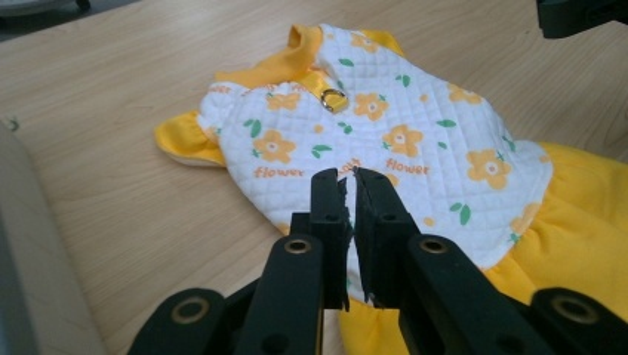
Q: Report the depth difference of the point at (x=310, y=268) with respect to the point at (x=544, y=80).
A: About -24.4 centimetres.
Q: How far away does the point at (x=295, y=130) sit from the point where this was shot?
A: About 23.7 centimetres.
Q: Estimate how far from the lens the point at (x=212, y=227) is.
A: About 20.9 centimetres.
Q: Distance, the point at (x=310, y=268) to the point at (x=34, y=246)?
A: About 15.2 centimetres.
